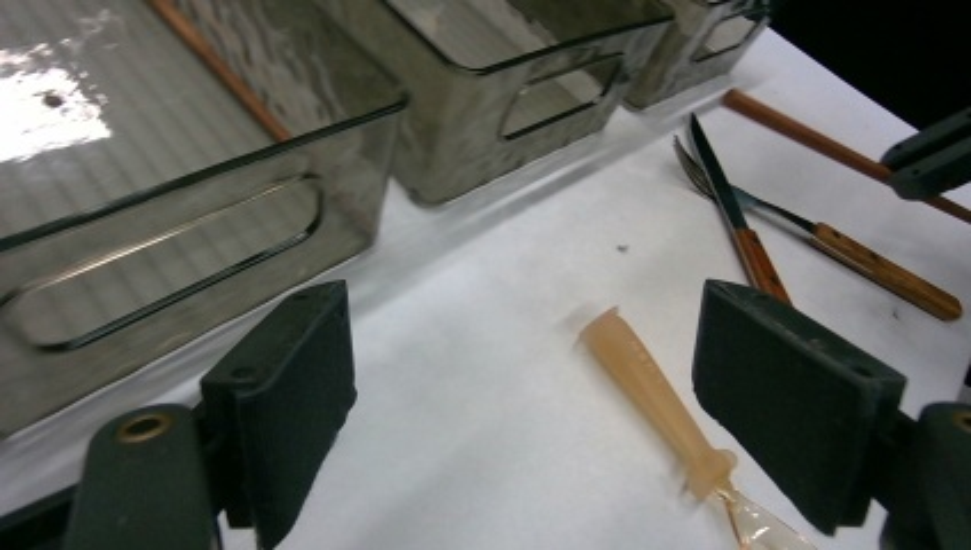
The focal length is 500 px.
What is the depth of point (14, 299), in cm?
10.9
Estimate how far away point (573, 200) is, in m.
0.27
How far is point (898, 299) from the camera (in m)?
0.30
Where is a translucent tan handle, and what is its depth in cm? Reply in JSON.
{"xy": [621, 354], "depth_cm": 20.4}
